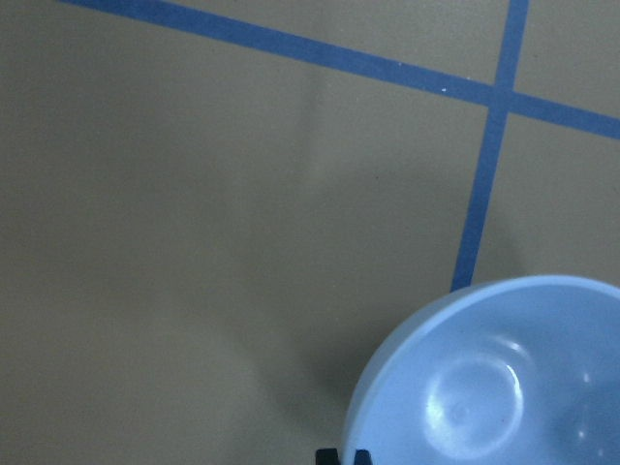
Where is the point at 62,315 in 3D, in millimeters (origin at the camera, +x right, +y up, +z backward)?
(-103, -34, -188)

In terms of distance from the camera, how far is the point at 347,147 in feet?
0.655

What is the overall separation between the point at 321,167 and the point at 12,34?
0.133m

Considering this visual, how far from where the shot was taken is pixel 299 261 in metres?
0.201

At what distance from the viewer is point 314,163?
19.8 centimetres

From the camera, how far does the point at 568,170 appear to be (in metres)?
0.217

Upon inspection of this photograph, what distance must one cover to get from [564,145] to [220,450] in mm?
216

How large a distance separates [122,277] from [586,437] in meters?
0.210

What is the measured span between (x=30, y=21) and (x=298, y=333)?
0.552ft

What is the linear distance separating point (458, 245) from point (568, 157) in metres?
0.069

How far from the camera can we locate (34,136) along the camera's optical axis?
0.589ft

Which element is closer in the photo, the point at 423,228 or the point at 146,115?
the point at 146,115

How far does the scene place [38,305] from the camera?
186mm

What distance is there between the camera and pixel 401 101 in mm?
202

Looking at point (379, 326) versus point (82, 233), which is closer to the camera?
point (82, 233)

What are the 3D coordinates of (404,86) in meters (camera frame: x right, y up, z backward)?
(0.042, 0.066, -0.201)

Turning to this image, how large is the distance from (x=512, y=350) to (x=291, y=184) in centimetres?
12.1

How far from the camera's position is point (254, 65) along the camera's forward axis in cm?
19.0

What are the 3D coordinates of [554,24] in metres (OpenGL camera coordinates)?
(0.114, 0.098, -0.209)

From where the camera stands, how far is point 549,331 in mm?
189
